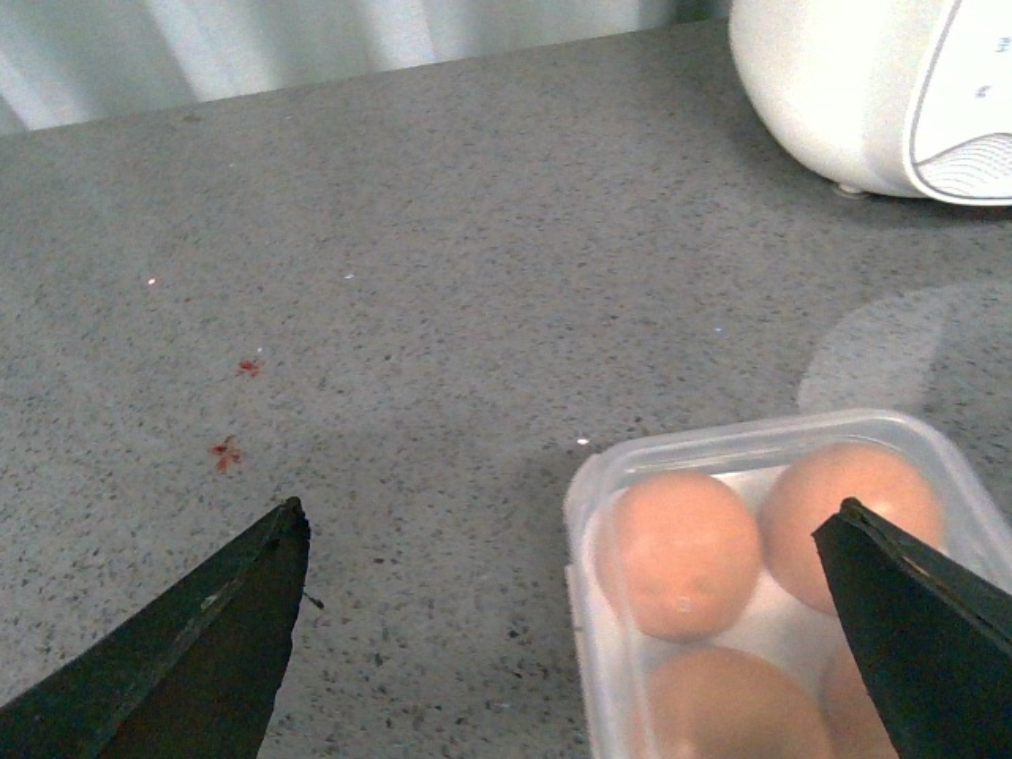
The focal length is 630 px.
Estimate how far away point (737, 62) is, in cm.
33.5
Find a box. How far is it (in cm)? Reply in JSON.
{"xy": [971, 517], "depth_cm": 13.9}
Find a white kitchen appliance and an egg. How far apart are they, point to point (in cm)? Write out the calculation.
White kitchen appliance: at (887, 94), depth ~ 24.4 cm
Egg: at (680, 557), depth ~ 14.5 cm
Difference across the image ~ 18.9 cm
Depth difference = 24.4 - 14.5 = 9.9 cm
Distance = sqrt(difference across the image**2 + depth difference**2) = sqrt(18.9**2 + 9.9**2) = 21.3 cm
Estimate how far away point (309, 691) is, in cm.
19.3
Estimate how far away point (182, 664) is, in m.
0.067
